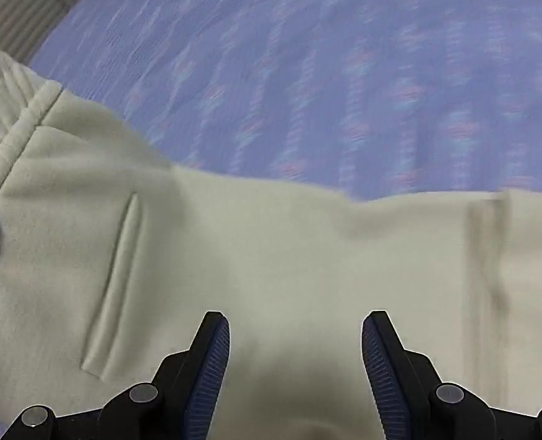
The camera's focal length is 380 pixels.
Operator: Point (458, 131) is how far from the camera? A rough figure will do.
Robot: About 29 cm from the camera.
Operator: Distance from camera: which is greater, point (245, 306) or point (203, 57)?
Robot: Point (203, 57) is the farther one.
Operator: Which of point (377, 94) and point (443, 191) is at the greater distance from the camera?
Robot: Point (377, 94), I'd say.
Operator: Compute the depth of point (240, 274) in camera coordinates. A rough figure will do.
Robot: Around 26 cm.
Operator: Please compute the straight-line distance between point (377, 94) and point (346, 217). A rough figure will do.
Robot: I'd say 14 cm.
Operator: Need depth of point (346, 217) from the camera. A rough figure will do.
Robot: 27 cm from the camera.
